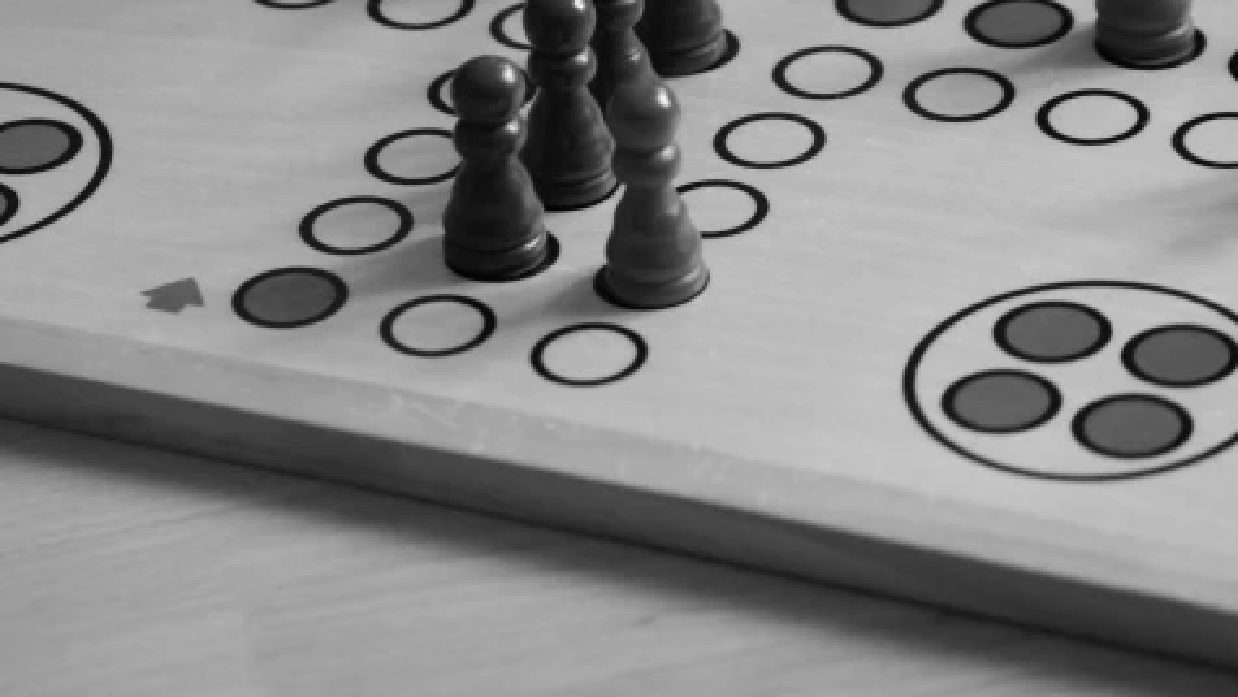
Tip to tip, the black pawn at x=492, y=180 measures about 33 millimeters.
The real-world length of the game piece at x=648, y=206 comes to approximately 33 millimeters.
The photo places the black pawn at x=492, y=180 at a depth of 704 millimeters.
